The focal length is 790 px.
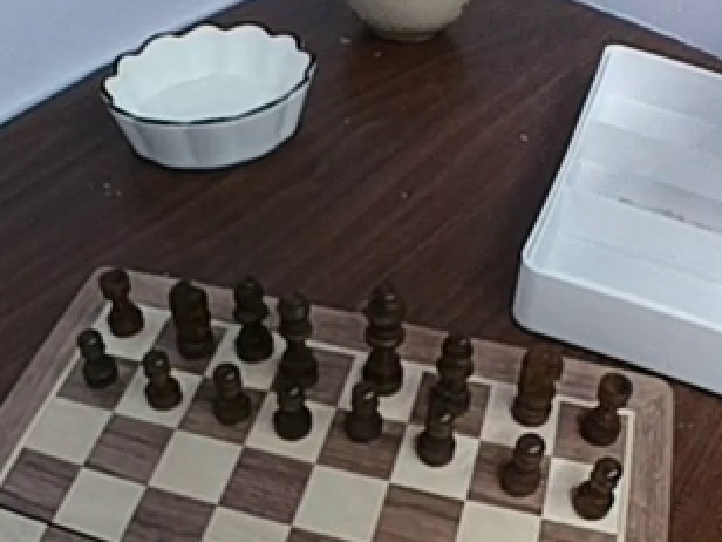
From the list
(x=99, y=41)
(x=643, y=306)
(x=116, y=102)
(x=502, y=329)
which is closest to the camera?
(x=643, y=306)

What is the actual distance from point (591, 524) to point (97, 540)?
0.629 feet

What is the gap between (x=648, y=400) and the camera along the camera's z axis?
1.083 feet

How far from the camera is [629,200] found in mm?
468

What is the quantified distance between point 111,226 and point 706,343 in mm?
336

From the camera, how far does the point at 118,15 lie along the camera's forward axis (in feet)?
2.096

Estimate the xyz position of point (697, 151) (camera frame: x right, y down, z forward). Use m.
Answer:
(0.232, -0.088, 0.514)

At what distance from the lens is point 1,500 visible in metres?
0.289

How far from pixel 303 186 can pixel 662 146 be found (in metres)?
0.245

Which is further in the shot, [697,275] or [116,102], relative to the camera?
[116,102]

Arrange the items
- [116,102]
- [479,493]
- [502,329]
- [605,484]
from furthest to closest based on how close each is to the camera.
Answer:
1. [116,102]
2. [502,329]
3. [479,493]
4. [605,484]

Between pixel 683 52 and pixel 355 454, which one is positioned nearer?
pixel 355 454

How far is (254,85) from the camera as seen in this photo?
0.556m

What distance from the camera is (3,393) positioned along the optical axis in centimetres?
36.3

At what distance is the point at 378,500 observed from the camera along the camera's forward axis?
29.3cm

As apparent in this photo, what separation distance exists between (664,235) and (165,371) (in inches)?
10.75

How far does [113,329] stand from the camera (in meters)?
0.355

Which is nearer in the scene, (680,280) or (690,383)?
(690,383)

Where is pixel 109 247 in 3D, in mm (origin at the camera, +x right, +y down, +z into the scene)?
(-146, -16, 443)

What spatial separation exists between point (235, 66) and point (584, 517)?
0.409 meters

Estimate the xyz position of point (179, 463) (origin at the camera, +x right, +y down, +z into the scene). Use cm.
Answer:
(-7.3, 7.7, 30.5)

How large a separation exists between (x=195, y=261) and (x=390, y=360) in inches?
6.11

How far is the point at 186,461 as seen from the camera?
1.004 ft
